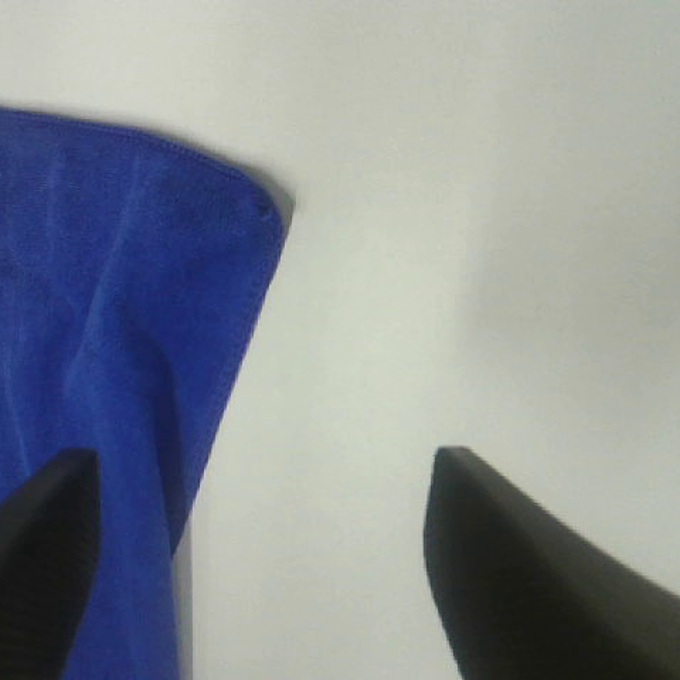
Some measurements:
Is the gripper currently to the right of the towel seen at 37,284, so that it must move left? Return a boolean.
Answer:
true
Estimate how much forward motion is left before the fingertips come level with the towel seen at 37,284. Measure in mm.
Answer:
185 millimeters
